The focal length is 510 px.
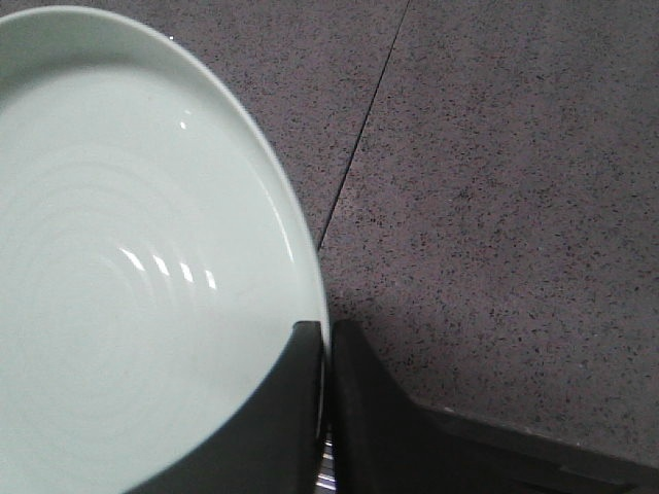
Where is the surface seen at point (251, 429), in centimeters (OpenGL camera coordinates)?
(-1.1, -2.8, -7.2)

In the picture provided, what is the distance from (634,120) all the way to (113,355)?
1.192ft

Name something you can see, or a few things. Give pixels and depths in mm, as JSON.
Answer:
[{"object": "plate", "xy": [123, 258], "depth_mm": 154}]

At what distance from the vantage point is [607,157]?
33.7 centimetres

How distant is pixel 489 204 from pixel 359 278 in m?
0.098

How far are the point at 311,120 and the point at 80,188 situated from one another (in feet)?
0.831

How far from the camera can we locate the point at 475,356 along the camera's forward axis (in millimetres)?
266

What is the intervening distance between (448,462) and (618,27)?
467 millimetres

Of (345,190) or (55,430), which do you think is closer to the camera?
(55,430)

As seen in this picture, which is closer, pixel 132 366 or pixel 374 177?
pixel 132 366

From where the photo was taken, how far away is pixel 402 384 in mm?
262

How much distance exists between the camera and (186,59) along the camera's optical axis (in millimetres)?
145

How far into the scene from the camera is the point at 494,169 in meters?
0.342

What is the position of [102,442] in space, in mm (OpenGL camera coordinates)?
(-65, -62, -147)

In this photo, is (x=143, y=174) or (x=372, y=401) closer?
(x=372, y=401)

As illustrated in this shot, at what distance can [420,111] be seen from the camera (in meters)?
0.387

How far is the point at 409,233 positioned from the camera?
0.318 m

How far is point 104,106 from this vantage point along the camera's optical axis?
0.164m
